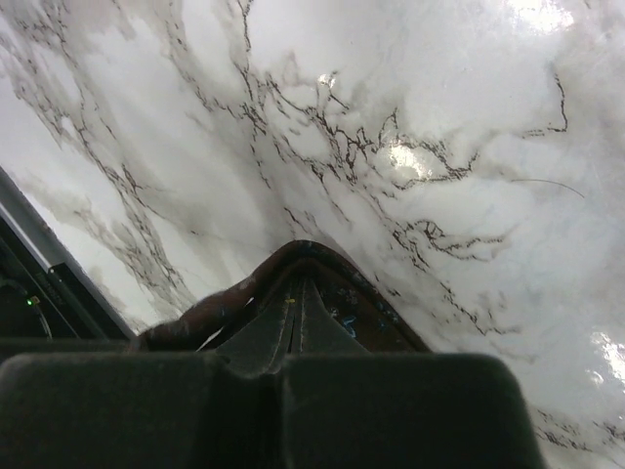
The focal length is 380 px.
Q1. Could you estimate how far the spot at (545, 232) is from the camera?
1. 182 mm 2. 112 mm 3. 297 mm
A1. 2

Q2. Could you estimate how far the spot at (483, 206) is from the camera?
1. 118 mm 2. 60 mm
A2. 1

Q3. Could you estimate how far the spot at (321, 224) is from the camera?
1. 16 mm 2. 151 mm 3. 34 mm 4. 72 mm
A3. 2

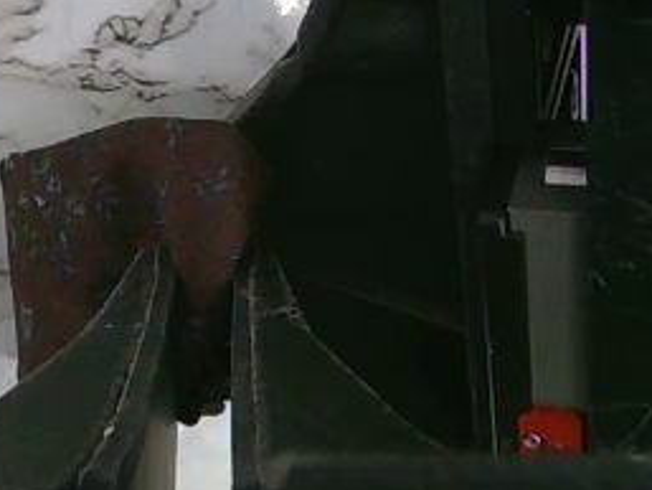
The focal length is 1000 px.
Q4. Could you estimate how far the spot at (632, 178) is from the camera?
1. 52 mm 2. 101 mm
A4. 2

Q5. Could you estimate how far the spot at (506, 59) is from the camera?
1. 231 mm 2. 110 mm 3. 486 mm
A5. 2

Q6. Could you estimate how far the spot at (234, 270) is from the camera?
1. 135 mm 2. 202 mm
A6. 1

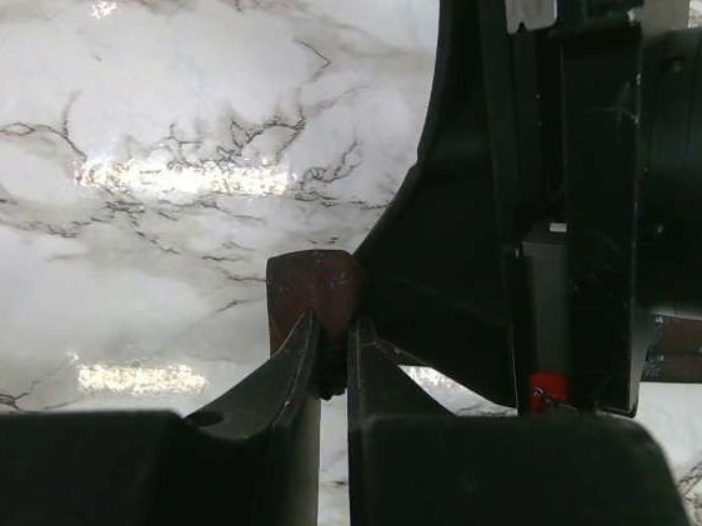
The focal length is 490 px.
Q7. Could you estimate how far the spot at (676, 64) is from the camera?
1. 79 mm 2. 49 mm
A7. 1

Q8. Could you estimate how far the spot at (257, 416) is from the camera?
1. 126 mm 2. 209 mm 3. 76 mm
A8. 3

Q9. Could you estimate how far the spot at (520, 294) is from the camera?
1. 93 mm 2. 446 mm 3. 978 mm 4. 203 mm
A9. 1

